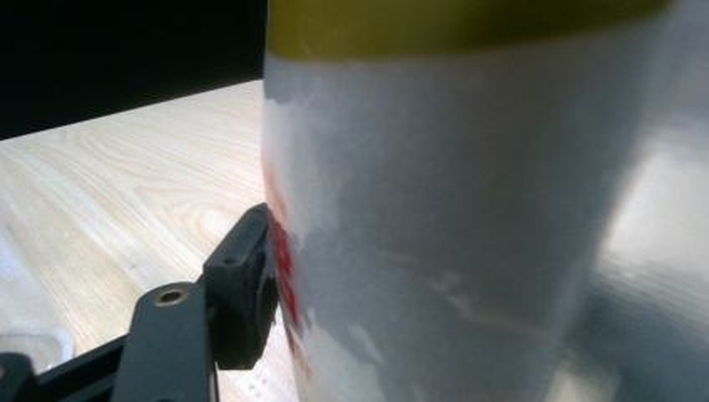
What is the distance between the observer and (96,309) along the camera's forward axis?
190mm

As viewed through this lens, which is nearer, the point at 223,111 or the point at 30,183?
the point at 30,183

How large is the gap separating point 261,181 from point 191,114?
0.855 ft

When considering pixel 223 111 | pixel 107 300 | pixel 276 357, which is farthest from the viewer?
pixel 223 111

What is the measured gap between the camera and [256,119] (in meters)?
0.459

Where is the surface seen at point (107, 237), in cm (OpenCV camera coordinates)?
(-17.0, 2.4, 24.9)

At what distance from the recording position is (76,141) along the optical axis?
1.416 ft

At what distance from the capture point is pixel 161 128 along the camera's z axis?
45.5 cm

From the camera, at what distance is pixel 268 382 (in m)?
0.150

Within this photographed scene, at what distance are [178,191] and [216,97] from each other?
1.070ft

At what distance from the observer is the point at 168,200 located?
290mm

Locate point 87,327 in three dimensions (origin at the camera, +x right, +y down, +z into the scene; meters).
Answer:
(-0.132, 0.062, 0.180)

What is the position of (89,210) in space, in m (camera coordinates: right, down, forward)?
(-0.209, 0.006, 0.285)

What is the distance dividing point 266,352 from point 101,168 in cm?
30.3

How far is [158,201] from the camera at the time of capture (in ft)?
0.948

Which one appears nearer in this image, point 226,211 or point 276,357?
point 276,357

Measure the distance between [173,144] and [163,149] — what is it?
0.048ft

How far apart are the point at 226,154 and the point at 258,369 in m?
0.256

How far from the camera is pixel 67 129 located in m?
0.473

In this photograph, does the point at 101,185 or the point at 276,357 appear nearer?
the point at 276,357

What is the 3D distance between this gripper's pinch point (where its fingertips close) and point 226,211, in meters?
0.185

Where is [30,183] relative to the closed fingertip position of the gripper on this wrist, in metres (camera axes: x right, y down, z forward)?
(-0.310, -0.026, 0.224)

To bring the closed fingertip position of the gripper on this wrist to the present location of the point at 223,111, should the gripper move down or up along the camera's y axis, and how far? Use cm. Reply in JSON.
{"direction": "up", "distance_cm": 13.5}

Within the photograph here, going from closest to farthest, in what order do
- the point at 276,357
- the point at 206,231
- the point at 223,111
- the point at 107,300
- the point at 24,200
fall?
the point at 276,357
the point at 107,300
the point at 206,231
the point at 24,200
the point at 223,111

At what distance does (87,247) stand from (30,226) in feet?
0.234

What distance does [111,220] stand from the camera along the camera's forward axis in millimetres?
269
